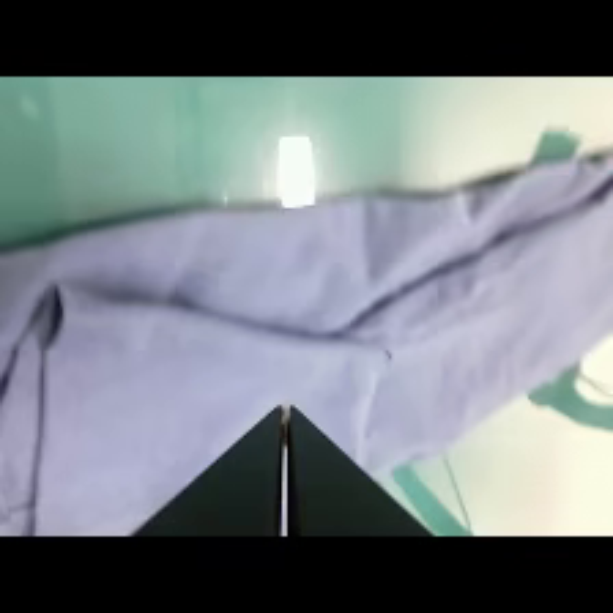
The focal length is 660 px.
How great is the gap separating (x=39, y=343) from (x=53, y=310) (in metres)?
0.014

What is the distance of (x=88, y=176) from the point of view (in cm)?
26.2

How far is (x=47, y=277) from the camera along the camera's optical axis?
0.255 m

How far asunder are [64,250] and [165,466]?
112mm

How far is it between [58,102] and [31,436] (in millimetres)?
131

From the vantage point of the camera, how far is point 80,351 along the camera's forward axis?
0.268 meters

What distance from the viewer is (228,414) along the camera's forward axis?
12.71 inches

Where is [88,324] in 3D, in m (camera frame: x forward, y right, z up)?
(0.267, -0.080, -0.003)

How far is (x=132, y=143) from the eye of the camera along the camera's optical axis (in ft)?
0.883

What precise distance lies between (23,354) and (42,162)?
0.074 m

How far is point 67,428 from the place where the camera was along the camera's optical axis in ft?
0.890

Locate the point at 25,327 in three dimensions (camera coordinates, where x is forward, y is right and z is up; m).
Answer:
(0.253, -0.100, -0.004)

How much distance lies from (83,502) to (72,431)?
0.035 meters

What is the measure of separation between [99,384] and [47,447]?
0.032 meters

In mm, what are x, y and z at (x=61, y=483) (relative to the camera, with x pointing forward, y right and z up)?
(275, -94, -70)

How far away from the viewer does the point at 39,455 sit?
268 mm

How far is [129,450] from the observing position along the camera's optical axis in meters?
0.293

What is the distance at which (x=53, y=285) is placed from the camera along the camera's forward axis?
0.256m
